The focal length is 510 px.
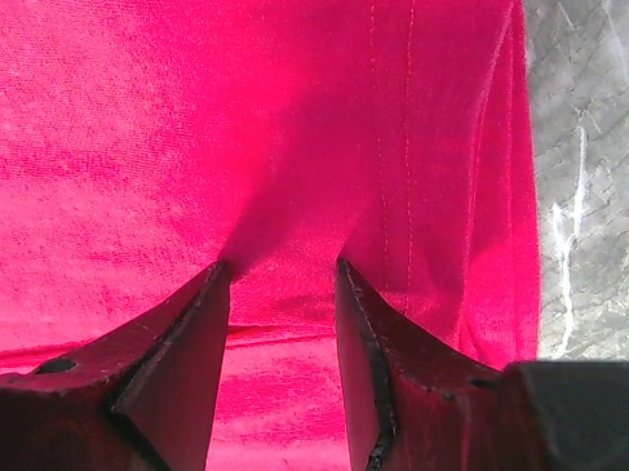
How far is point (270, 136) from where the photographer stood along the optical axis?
4.93 inches

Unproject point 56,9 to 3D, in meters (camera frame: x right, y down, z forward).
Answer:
(-0.055, -0.048, 0.104)

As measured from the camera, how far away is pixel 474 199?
0.132m

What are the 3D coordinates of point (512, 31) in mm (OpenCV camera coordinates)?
(41, -43, 105)

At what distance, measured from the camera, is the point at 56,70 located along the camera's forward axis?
0.380 ft

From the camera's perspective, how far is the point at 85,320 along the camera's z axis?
171 mm

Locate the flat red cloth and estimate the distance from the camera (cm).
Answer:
[134, 100], 12.0 cm

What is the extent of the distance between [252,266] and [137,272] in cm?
3.7

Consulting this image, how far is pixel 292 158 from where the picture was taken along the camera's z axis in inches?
5.06

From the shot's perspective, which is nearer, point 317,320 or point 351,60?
point 351,60

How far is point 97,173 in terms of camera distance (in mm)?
135

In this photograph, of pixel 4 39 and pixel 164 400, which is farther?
pixel 4 39

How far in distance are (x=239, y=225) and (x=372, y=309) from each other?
52 millimetres

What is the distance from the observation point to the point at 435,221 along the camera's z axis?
0.447ft

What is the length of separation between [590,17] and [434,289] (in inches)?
3.12

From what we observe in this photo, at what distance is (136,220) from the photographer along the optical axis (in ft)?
0.474

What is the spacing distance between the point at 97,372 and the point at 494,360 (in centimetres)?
12.9

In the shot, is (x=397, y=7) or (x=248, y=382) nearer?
(x=397, y=7)
